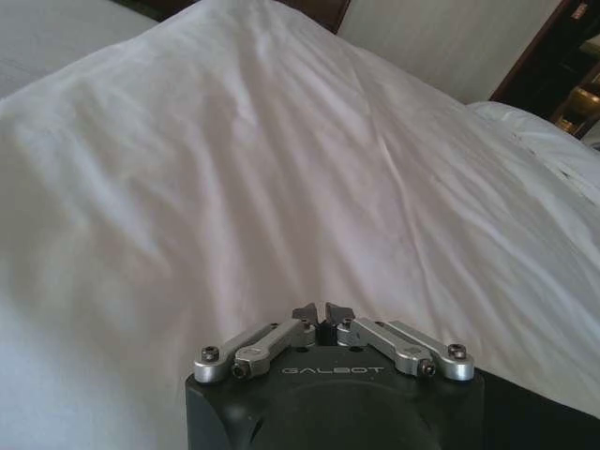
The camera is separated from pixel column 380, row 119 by 63 centimetres.
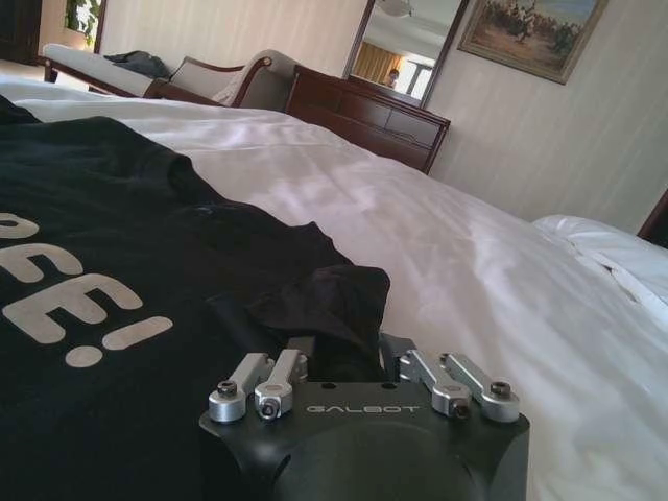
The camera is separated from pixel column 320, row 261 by 35 centimetres.
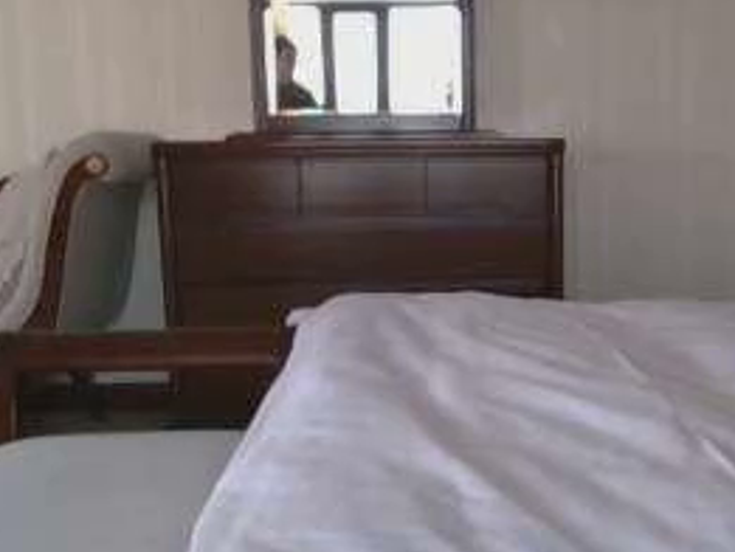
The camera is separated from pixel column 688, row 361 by 124 centimetres.
